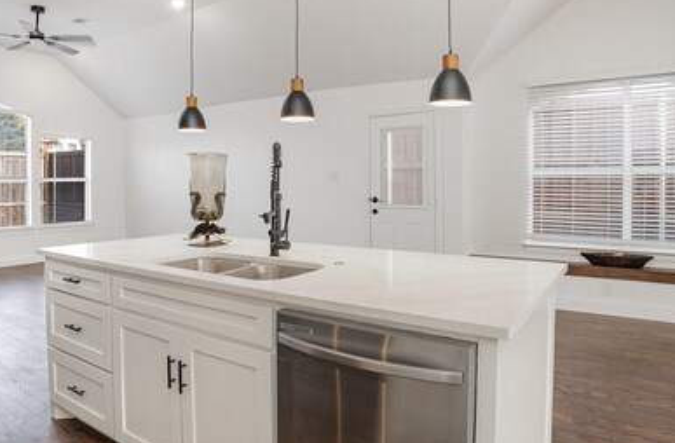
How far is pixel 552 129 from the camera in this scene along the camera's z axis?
213 inches

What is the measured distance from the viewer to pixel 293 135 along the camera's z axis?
657 cm

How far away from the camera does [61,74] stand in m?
7.48

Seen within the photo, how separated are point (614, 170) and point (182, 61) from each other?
525cm

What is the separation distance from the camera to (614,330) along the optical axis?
4.51 m

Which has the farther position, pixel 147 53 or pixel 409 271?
pixel 147 53

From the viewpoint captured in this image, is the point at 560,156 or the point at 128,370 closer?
the point at 128,370

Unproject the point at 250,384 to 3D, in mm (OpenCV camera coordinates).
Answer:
(-314, 569, 1782)

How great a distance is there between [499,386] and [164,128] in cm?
757

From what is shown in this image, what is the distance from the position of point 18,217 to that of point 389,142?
564cm

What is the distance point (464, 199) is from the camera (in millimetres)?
5528

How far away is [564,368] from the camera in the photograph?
3.63m

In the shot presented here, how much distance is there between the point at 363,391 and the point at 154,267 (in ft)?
3.45

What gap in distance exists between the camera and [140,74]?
6.96 m

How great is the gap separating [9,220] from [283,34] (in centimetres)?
506

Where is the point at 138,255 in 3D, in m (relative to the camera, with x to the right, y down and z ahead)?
(-0.99, 0.16, 2.41)

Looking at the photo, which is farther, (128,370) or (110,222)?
(110,222)

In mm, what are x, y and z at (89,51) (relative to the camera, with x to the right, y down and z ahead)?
(-3627, -2485, 6860)

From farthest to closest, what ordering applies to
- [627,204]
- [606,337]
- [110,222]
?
[110,222]
[627,204]
[606,337]

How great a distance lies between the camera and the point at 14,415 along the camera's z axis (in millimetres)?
2697

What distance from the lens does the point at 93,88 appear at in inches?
309

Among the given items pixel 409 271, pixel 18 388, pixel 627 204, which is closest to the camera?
pixel 409 271

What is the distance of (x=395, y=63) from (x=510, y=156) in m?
1.61
